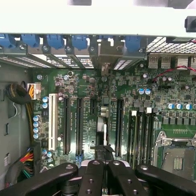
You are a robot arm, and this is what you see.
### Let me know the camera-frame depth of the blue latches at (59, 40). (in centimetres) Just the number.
12.5

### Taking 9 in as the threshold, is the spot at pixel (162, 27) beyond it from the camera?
no

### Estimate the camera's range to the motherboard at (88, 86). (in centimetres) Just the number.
24.8

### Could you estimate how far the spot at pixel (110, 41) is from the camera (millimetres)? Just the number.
135

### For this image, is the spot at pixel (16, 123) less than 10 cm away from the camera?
no

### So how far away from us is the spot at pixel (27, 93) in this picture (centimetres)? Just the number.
21.4

